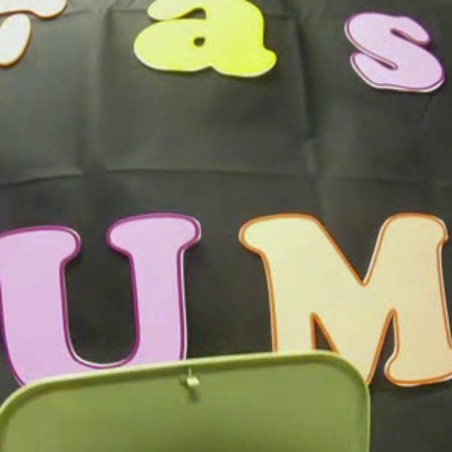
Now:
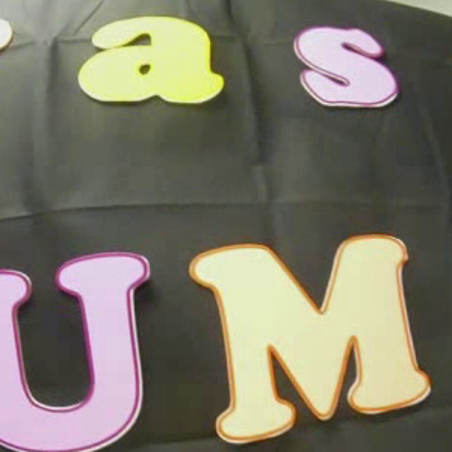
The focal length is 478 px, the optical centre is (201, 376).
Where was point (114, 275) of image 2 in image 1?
[165, 236]
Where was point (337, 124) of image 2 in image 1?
[385, 106]
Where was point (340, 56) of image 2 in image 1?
[389, 41]
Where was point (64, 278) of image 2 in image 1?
[114, 237]
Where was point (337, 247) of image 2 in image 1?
[382, 223]
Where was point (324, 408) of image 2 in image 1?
[361, 378]
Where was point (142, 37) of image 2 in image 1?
[197, 10]
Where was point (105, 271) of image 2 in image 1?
[156, 231]
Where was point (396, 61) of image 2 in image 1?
[443, 49]
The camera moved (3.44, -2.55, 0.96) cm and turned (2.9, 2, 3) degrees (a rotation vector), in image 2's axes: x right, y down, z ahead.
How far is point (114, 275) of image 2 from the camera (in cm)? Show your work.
Match in image 1: (165, 236)
Lens distortion: too large to triangulate
Estimated depth ≈ 61.9 cm
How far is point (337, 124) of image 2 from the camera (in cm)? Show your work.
Match in image 1: (385, 106)
Lens distortion: too large to triangulate
Estimated depth ≈ 65.2 cm
